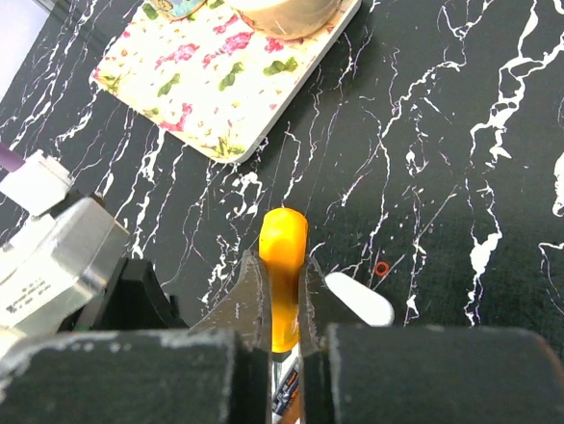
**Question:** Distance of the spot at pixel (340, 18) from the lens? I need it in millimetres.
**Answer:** 329 millimetres

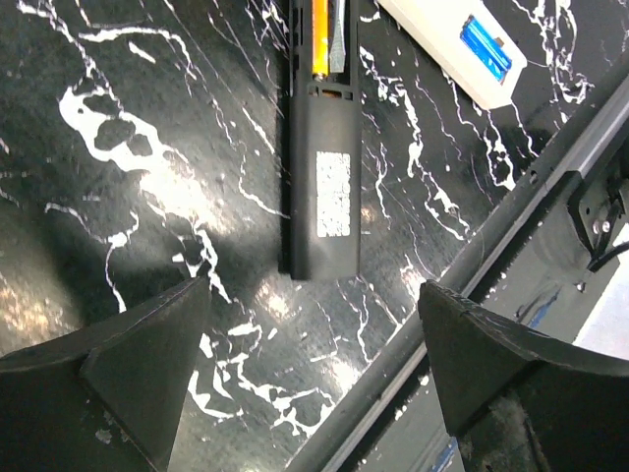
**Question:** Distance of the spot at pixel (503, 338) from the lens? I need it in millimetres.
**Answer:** 88 millimetres

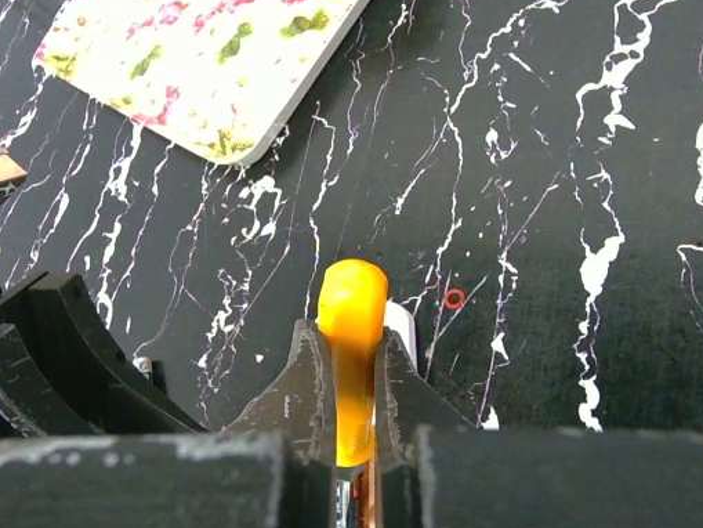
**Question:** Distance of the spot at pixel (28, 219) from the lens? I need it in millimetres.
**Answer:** 421 millimetres

